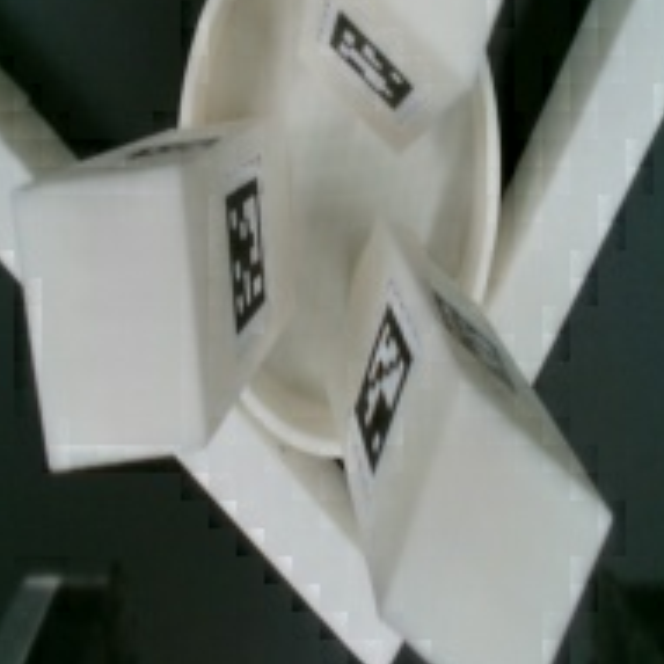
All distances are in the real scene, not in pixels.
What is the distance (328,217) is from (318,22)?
0.201 ft

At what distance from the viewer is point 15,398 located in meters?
0.22

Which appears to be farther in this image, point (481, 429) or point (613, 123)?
point (613, 123)

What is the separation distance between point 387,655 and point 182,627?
9.0cm

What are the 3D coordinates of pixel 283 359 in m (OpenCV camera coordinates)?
(-0.018, 0.006, 0.203)

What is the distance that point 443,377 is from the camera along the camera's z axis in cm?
11.6

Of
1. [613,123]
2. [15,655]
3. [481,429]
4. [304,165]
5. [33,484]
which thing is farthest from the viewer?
[33,484]

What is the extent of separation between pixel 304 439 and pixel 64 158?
0.334ft

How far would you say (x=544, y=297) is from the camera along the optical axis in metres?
0.18

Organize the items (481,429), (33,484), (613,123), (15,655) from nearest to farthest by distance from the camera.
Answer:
(15,655)
(481,429)
(613,123)
(33,484)

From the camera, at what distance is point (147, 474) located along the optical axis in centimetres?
22.3

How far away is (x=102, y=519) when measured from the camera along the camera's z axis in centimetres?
22.6

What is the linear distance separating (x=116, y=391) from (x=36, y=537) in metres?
0.14

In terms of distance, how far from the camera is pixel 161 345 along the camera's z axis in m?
0.12

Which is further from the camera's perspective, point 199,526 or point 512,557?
point 199,526

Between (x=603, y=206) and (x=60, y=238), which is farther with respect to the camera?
(x=603, y=206)

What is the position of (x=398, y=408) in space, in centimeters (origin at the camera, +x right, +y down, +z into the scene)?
(1.6, 1.0, 13.2)

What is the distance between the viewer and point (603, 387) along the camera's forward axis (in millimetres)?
215

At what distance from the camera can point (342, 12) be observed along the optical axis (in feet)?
0.41

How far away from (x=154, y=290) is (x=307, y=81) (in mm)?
90

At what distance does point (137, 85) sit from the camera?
0.645ft

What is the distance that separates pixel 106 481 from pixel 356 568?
0.10m

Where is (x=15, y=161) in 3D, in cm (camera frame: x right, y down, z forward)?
(-10.0, -3.0, 17.3)
